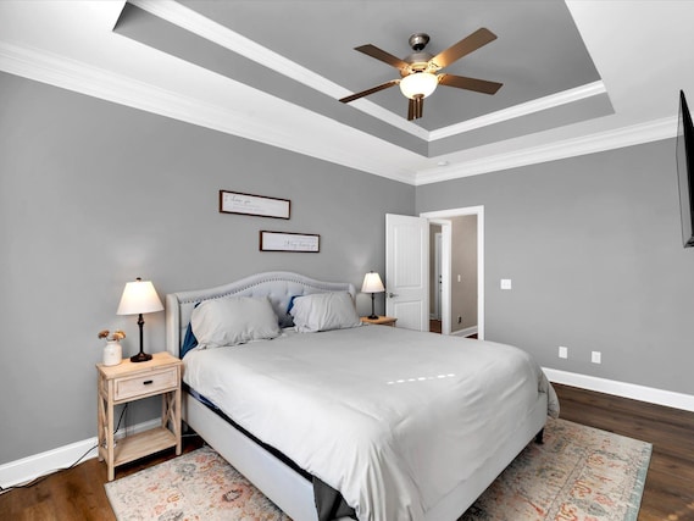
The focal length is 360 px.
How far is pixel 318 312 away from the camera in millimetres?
3345

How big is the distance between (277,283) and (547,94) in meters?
3.10

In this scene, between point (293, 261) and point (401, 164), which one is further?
point (401, 164)

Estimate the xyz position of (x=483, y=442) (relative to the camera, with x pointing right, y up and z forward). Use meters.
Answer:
(0.69, -0.92, 1.87)

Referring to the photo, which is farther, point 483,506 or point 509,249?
point 509,249

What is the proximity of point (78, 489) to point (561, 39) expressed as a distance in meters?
4.22

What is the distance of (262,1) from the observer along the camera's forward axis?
7.22 feet

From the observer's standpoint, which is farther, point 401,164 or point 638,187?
point 401,164

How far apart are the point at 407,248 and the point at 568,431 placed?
2.74 meters

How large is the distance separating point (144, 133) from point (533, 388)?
3320mm

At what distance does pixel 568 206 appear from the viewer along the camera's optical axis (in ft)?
13.1

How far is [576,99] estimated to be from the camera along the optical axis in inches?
133

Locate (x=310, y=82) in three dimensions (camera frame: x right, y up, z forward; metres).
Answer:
(-0.31, 1.51, 3.08)

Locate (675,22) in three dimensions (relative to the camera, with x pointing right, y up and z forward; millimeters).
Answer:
(1781, 1292, 2015)

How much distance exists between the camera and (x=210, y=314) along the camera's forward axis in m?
2.75

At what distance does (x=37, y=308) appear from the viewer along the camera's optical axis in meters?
2.28

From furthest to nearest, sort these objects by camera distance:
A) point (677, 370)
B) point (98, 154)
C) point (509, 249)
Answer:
1. point (509, 249)
2. point (677, 370)
3. point (98, 154)

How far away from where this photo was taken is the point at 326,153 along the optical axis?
4059 millimetres

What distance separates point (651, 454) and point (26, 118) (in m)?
4.67

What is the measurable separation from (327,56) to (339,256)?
213 centimetres

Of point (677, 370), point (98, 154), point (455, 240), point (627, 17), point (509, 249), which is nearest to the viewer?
point (627, 17)

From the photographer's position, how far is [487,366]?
2194 mm

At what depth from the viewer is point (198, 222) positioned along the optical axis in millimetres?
3043
